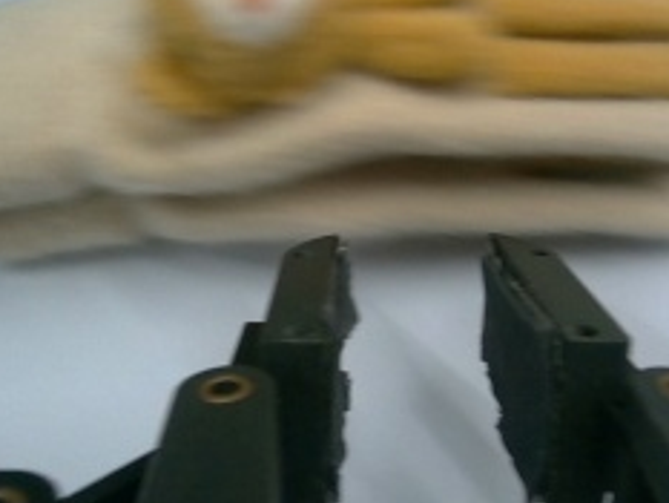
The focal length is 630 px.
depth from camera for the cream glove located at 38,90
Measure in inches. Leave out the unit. 6
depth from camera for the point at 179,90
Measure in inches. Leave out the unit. 5
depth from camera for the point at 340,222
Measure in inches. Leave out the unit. 6
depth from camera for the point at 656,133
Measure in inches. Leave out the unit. 5
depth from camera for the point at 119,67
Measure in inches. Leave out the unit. 5
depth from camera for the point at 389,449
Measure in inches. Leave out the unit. 5
